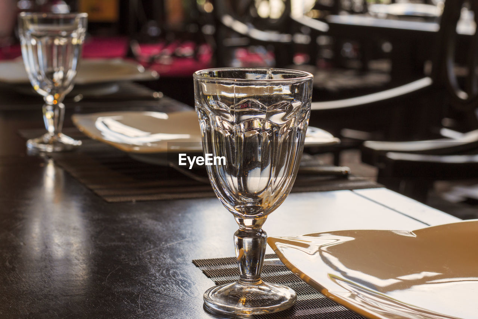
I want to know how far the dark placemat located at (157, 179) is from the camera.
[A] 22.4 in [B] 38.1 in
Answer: [B]
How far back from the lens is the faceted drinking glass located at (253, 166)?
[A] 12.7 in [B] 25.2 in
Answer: [B]
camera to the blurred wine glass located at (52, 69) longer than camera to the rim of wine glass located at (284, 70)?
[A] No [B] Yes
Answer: [B]
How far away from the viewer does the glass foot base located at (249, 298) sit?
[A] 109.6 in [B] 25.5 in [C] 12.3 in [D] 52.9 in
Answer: [B]
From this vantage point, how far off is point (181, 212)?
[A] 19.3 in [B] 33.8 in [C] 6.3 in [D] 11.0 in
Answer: [B]
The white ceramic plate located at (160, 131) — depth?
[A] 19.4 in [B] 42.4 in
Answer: [B]
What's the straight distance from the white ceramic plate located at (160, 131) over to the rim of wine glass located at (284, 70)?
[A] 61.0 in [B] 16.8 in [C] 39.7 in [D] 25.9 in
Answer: [B]
